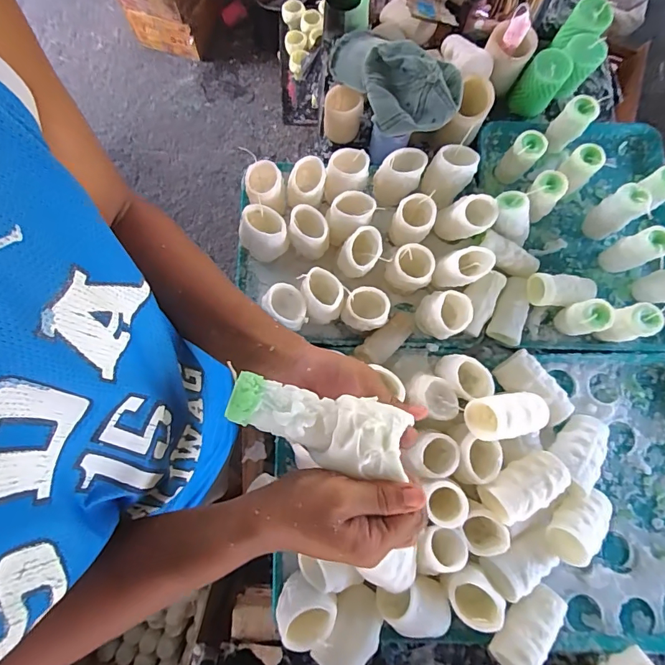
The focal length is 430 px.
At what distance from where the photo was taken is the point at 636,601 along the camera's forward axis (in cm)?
71.3

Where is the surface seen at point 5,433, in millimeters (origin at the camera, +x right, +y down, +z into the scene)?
(-189, 58, 238)

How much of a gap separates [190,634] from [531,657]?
915mm

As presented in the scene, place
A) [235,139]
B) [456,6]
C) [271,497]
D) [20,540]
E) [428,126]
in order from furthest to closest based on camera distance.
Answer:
[235,139] → [456,6] → [428,126] → [271,497] → [20,540]

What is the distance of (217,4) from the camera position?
4.770 ft

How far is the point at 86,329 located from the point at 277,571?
57.4cm

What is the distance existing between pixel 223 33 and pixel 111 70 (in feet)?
1.505

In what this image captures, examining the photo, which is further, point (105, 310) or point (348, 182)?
point (348, 182)

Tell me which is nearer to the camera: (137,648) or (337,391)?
(337,391)

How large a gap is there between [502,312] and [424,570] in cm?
41.5

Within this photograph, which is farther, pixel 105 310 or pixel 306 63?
pixel 306 63

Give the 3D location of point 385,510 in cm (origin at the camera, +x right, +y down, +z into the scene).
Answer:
(3.7, 13.0, 32.6)

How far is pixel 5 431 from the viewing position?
23.8 centimetres

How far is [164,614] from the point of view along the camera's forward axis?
115.7cm

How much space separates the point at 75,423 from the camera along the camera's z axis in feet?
0.935

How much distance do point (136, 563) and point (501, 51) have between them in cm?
90.9

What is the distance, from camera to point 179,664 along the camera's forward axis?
1.149 metres

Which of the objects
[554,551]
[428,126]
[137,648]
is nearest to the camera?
[554,551]

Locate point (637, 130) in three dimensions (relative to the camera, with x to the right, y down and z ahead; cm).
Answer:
(57.2, -38.4, 84.0)

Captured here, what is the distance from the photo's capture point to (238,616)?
965 mm

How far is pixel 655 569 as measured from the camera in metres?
0.716

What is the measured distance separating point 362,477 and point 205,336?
0.613ft

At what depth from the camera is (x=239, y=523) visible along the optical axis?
32.9 centimetres
